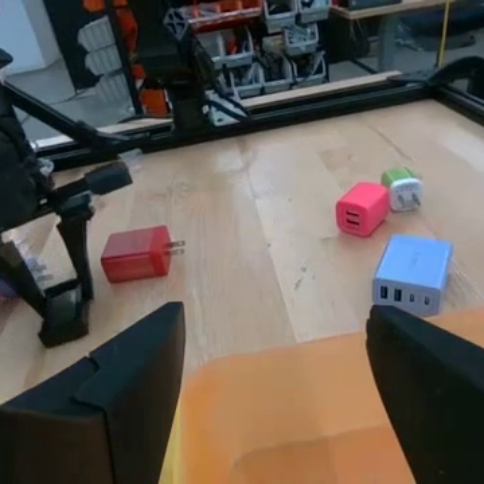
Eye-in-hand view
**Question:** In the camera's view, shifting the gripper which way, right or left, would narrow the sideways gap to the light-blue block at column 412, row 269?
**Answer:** Right.

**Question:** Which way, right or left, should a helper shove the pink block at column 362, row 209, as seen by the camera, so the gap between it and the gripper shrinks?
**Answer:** Left.

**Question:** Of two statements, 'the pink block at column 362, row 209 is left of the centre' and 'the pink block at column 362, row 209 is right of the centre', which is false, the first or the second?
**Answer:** The first.

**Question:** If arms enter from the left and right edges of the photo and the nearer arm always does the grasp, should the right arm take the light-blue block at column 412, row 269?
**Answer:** Yes.

